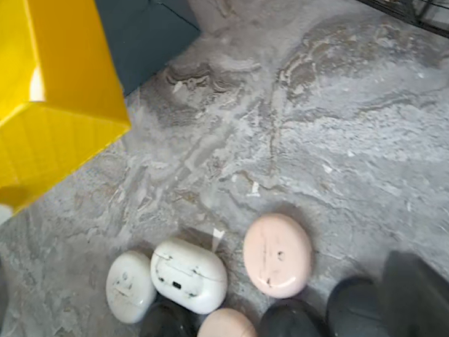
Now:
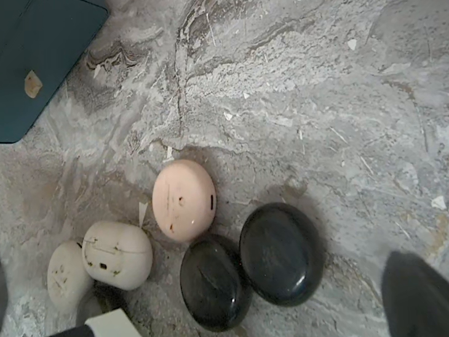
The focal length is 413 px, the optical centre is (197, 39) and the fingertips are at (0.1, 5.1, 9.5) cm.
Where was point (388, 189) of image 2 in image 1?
out of view
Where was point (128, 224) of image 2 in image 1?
[203, 248]
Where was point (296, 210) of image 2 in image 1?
[400, 280]
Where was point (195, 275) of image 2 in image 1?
[279, 334]
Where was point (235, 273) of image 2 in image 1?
out of view
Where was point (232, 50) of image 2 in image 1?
[339, 106]
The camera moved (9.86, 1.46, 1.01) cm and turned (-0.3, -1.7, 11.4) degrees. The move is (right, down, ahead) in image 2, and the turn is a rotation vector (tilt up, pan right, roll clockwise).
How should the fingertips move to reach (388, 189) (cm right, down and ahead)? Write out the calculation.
Same point in image 1: out of view, so can't triangulate
Depth by eye ≈ 21.5 cm
Right of the camera ≈ 10.0 cm
Down from the camera ≈ 7.3 cm
Offset = (right, down, depth) - fingertips = (10.0, 7.3, 21.5) - (0.1, 5.1, 9.5) = (9.9, 2.2, 12.0) cm
Would closing now pinch that exact spot? no
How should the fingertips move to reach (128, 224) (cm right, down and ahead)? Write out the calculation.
Same point in image 1: (203, 248)
Lens distortion: small
With the camera's turn undone = (203, 248) rotated by (0.3, 1.7, -11.4) degrees = (256, 239)
Shift in x = 256 - 128 = 128 px
Pixels from centre = 256 - 197 = 59 px
Depth = (focal length × move right - pixels from centre × move ahead) / shift = (413 × 9.86 - 59 × 1.01) / 128 = (4072.18 - 59.59) / 128 = 4012.59 / 128 = 31.3 cm
Right of the camera ≈ -5.2 cm
Down from the camera ≈ 13.1 cm
Offset = (right, down, depth) - fingertips = (-5.2, 13.1, 31.3) - (0.1, 5.1, 9.5) = (-5.3, 8.0, 21.8) cm
Would closing now pinch that exact spot? no
